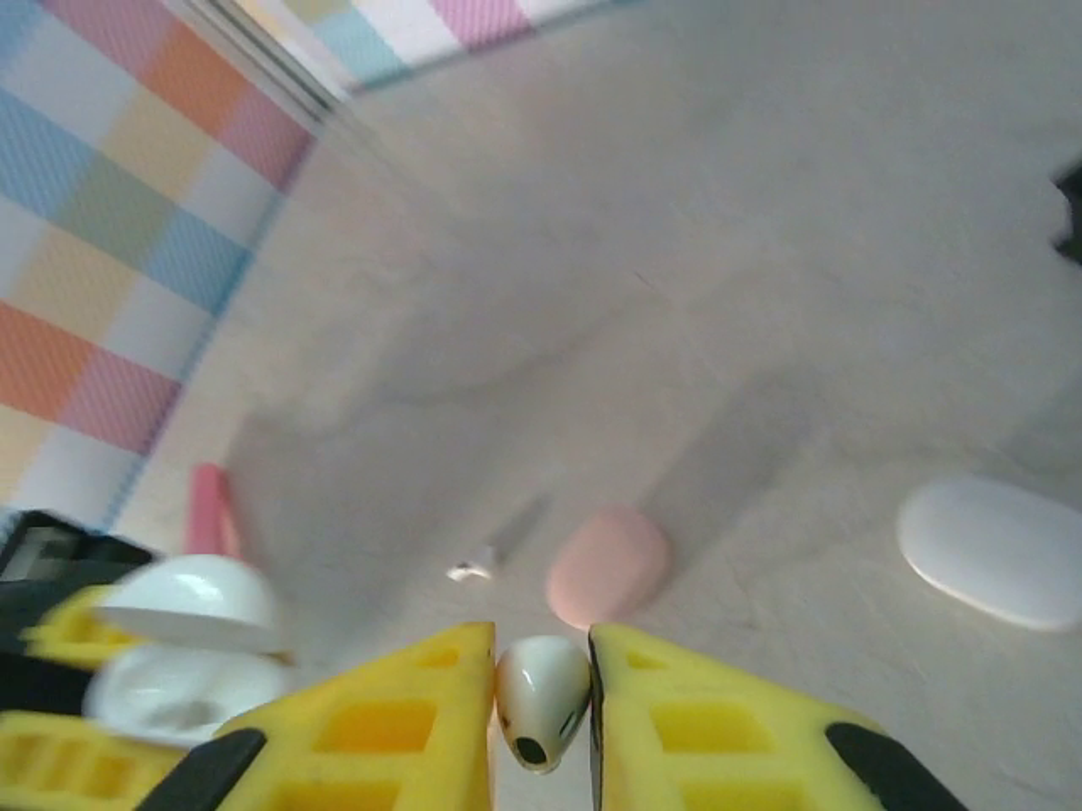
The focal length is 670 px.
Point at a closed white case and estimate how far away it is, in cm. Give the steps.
Position in the image: (998, 548)
Edges: (974, 608), (1019, 489)
Size in the image = √((1019 − 974)² + (608 − 489)²) = 127 px
Actual size ≈ 4.2 cm
Distance = focal length × actual size / size in the image = 670 × 4.2 / 127 = 22.2 cm
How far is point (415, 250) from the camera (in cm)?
54.1
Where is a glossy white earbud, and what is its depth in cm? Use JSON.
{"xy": [541, 696], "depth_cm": 8.1}
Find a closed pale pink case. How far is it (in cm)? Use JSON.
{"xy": [606, 568], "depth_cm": 29.3}
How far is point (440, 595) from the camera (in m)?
0.373
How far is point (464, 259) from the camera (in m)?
0.496
